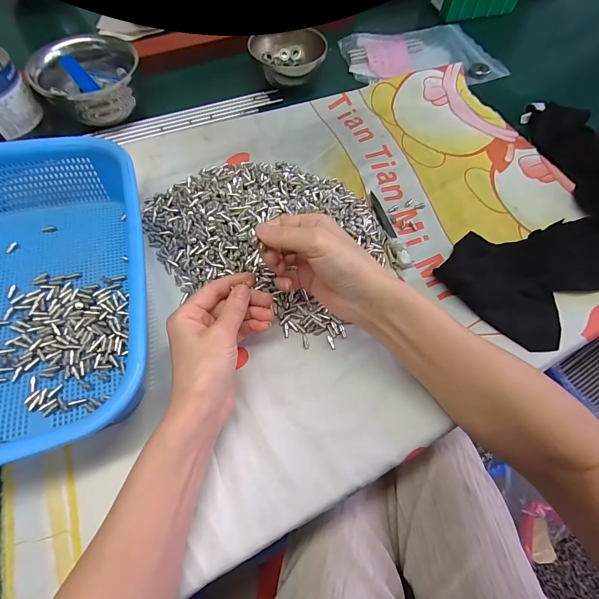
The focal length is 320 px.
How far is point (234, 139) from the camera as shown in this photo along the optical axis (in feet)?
1.36

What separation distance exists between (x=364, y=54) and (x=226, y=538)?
2.096 feet

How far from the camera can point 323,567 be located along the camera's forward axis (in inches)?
15.34

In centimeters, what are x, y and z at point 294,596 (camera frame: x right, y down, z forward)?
(-0.6, 35.0, 38.1)

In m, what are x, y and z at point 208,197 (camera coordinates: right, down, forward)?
(-0.098, -0.110, 0.348)

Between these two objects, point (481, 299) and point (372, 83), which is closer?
point (481, 299)

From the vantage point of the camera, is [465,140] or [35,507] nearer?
[35,507]

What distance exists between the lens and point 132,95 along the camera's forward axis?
410 millimetres

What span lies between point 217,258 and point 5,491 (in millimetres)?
249

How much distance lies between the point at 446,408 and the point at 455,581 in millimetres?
256

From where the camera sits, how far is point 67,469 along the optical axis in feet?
0.83

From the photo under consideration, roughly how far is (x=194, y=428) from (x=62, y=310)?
19.3 centimetres

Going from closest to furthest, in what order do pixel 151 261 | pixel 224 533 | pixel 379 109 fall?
pixel 224 533, pixel 151 261, pixel 379 109

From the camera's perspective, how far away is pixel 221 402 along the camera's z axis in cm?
23.6

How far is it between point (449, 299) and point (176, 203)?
309mm

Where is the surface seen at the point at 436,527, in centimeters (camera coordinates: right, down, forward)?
(17.0, 28.4, 40.2)

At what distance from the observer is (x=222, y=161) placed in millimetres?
407

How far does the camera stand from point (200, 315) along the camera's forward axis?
0.26m

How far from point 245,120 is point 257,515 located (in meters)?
0.44

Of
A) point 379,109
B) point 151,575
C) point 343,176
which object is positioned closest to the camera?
point 151,575

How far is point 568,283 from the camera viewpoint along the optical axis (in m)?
0.32

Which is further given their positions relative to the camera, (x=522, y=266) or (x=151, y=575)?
(x=522, y=266)

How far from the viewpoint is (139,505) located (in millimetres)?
200
